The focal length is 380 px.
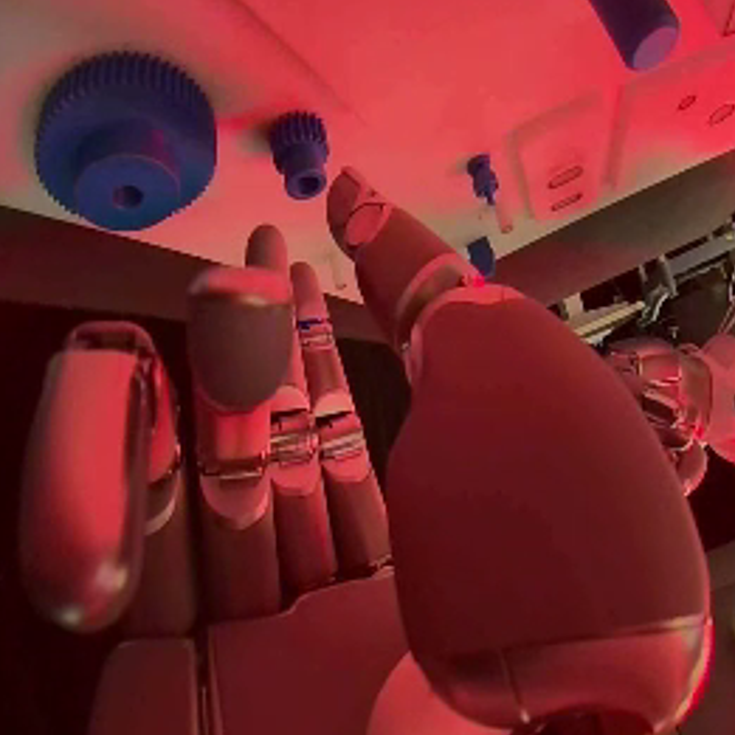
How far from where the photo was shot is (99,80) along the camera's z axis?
3.06 inches

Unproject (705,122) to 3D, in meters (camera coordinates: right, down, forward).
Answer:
(0.220, -0.129, 0.166)

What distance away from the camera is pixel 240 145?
0.13m

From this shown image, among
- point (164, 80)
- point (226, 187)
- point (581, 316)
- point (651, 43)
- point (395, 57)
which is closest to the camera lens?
point (651, 43)

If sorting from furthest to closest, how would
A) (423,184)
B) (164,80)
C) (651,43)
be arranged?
(423,184)
(164,80)
(651,43)

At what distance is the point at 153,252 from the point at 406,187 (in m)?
0.13

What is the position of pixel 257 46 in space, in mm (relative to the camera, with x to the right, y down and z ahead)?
(-34, -76, 95)

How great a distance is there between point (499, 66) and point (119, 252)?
18.5cm

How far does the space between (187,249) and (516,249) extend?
0.27 meters

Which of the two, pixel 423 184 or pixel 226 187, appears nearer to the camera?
pixel 226 187

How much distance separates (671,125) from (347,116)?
7.98 inches

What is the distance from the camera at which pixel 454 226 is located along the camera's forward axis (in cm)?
24.3

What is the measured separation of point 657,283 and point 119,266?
1525 millimetres

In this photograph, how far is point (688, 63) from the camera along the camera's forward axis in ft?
0.39

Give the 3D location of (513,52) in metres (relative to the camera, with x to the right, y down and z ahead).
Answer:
(0.053, -0.094, 0.115)

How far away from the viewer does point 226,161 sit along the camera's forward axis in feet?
0.44

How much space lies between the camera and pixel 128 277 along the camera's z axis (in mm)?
187

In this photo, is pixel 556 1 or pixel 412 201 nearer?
pixel 556 1

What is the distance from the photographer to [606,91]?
0.14m

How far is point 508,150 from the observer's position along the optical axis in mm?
176

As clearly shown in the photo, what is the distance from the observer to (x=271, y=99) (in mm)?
116

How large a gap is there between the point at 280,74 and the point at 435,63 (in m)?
0.05

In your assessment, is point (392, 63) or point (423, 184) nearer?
point (392, 63)
